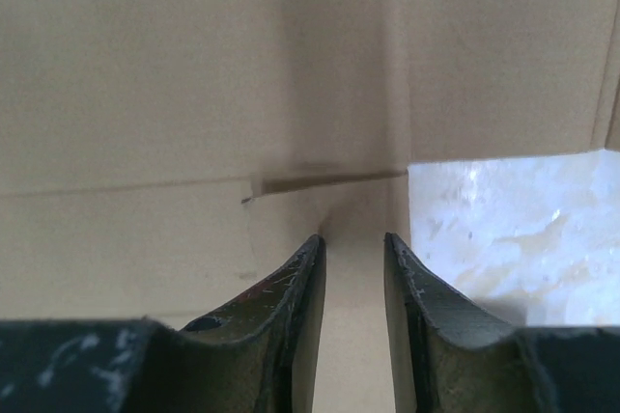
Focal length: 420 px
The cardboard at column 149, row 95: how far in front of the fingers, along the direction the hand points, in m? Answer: 0.029
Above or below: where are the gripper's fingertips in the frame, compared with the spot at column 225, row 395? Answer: above
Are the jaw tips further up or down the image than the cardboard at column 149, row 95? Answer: down
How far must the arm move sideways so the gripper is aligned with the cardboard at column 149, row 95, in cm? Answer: left by 6.6
